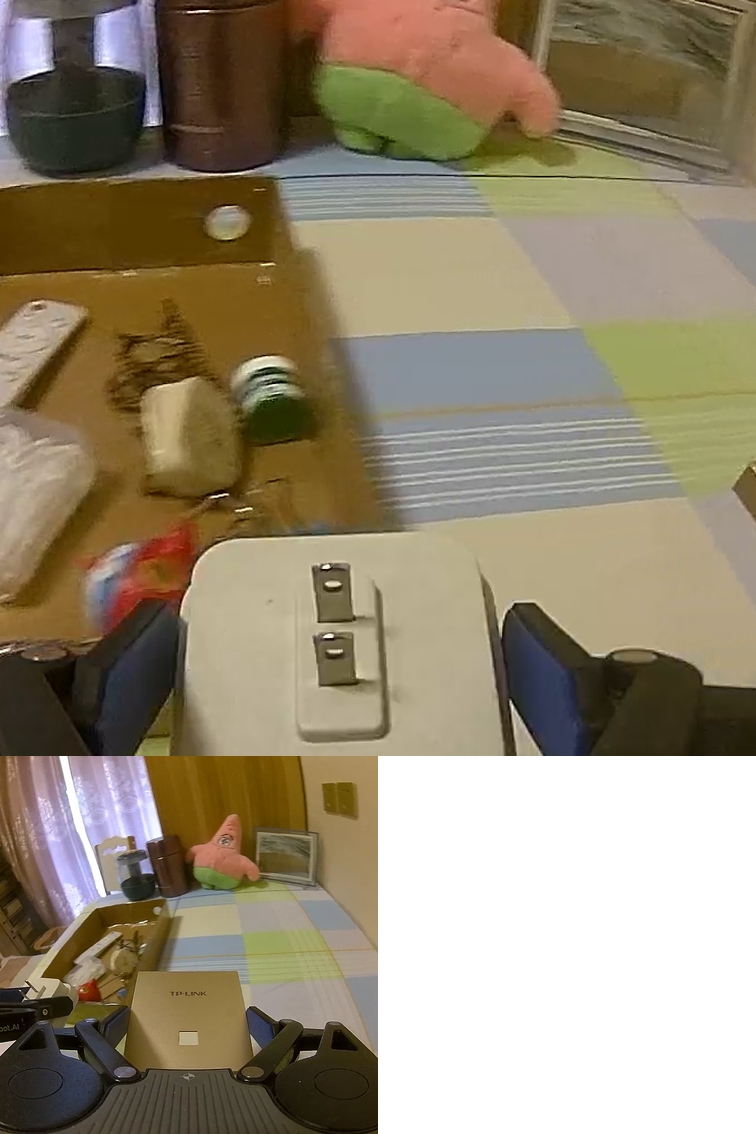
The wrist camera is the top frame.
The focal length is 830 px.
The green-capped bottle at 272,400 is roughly 3.5 centimetres across.
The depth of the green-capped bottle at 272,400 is 39.4 centimetres.
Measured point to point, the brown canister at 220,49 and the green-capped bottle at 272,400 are 34.0 centimetres apart.
